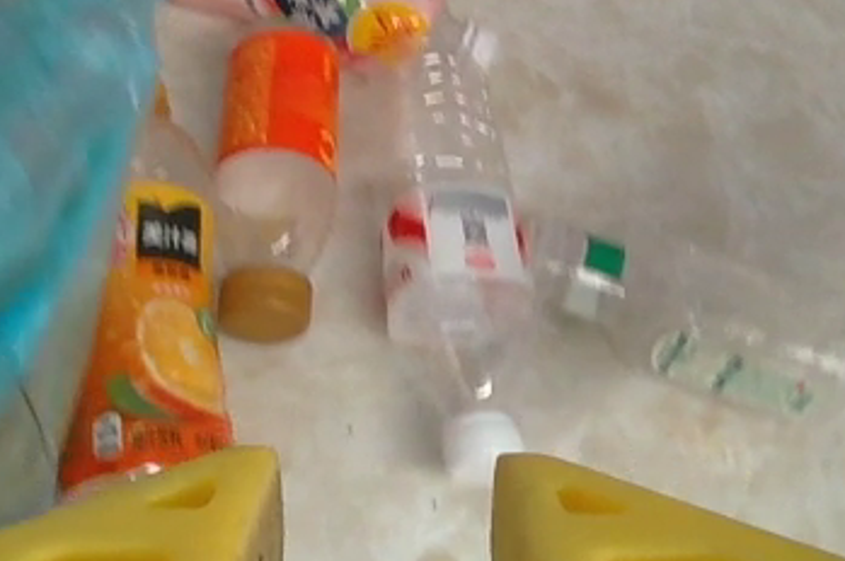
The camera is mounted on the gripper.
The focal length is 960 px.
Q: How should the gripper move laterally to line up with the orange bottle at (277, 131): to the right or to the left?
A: left
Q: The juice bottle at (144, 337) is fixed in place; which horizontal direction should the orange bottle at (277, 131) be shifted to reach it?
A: left
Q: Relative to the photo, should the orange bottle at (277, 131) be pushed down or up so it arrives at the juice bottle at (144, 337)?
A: down
